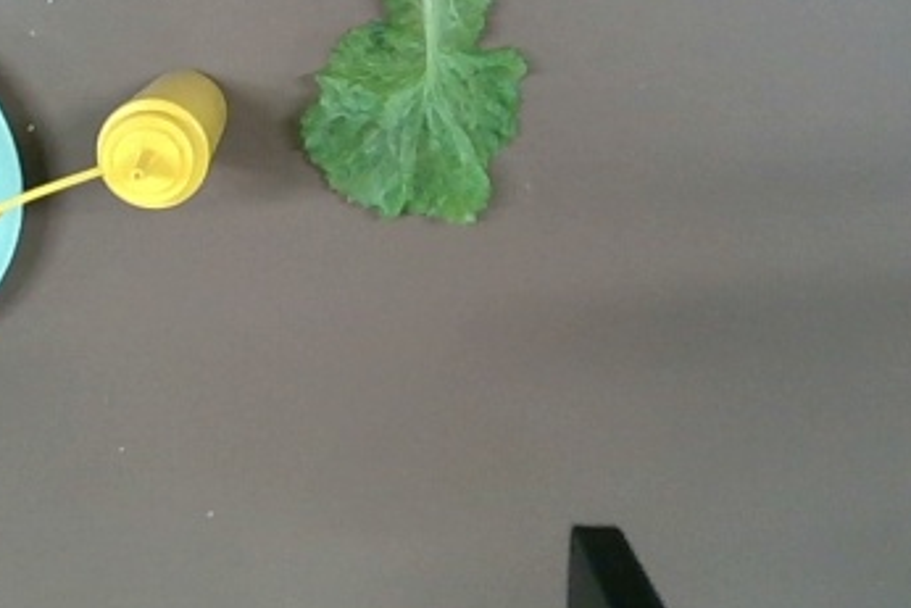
depth reading for the leaf at column 412, row 114: 550 mm
left or right the leaf at column 412, row 114: right
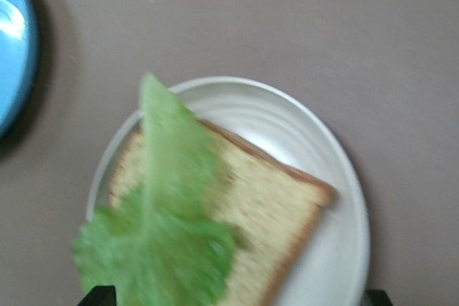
depth reading for the lettuce leaf at column 153, row 246: 251 mm
left or right the slice at column 274, row 203: right
